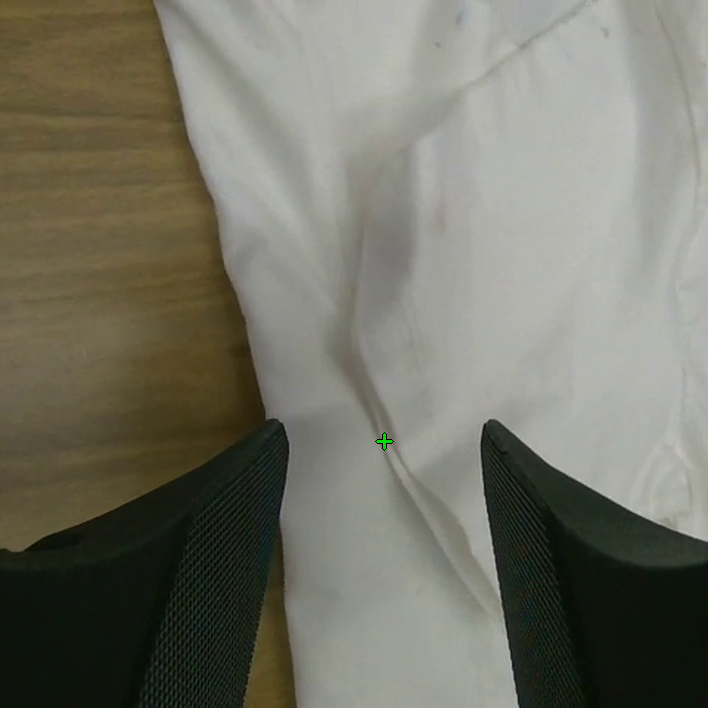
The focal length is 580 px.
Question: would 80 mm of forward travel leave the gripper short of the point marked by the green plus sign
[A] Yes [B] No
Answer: B

